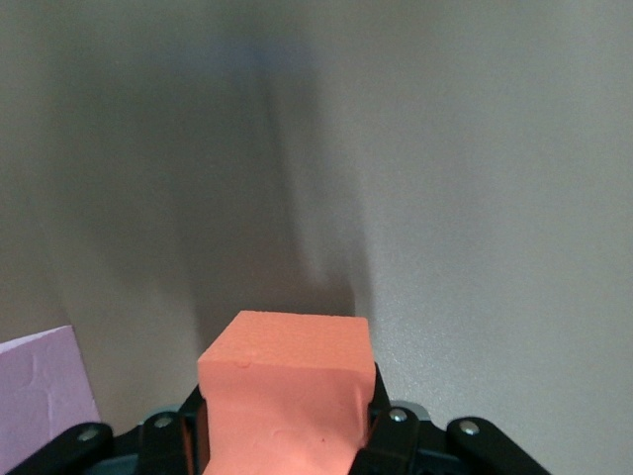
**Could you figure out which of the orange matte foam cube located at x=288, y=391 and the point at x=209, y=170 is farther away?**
The point at x=209, y=170, by depth.

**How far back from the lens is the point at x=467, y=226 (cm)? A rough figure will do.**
Estimated at 19 cm.

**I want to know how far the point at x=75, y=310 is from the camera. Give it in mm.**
That's 192 mm.

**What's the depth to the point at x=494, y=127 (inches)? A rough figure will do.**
Maybe 8 in.

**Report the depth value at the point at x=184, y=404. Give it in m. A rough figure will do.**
Close to 0.12 m.

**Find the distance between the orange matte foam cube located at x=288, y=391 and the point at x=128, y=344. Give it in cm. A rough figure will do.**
About 11 cm, straight-line.

